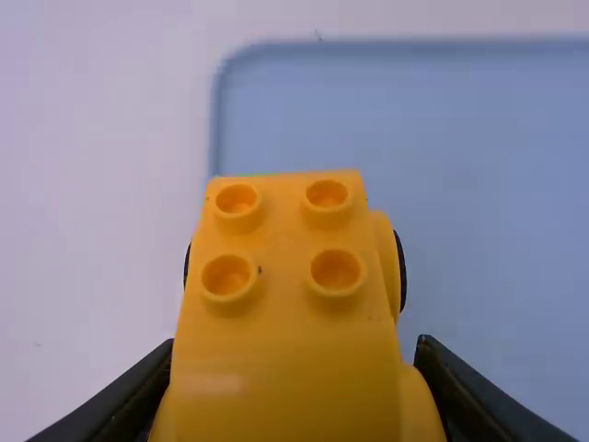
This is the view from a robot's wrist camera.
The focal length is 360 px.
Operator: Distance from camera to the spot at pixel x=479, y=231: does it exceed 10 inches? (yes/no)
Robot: no
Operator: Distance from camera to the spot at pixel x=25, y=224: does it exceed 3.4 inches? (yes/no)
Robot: yes
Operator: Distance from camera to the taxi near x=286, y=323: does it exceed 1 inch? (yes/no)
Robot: yes
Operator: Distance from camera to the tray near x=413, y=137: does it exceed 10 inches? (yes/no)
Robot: no
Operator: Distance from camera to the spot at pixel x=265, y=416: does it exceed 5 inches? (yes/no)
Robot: no
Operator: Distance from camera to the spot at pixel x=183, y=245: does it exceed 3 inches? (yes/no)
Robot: yes
